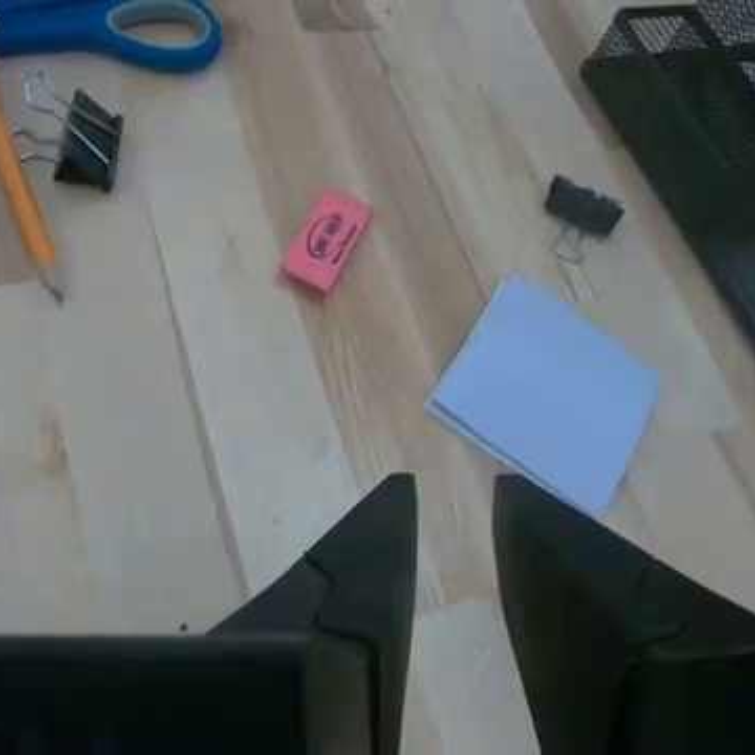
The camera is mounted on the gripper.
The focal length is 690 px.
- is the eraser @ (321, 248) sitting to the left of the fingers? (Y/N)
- Y
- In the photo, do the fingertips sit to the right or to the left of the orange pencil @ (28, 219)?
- right
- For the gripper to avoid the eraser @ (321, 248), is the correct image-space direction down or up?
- down
